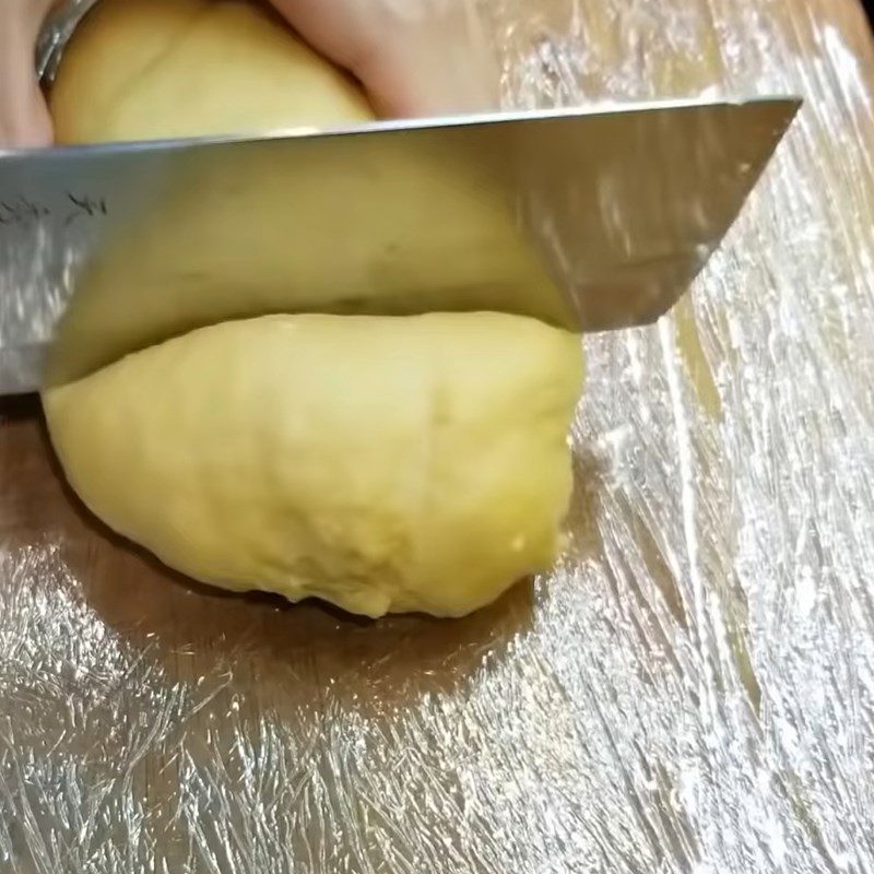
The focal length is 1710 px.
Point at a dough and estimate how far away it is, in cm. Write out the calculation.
Position in the image: (337, 453)
Endpoints: (57, 449), (568, 458)
Apparent size = √((568 - 57)² + (458 - 449)²) = 511 px
True size ≈ 11.0 cm
Depth = focal length · true size / apparent size = 1710 · 11.0 / 511 = 36.8 cm
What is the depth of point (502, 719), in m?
0.388
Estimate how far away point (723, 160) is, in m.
0.355
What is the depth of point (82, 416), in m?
0.377
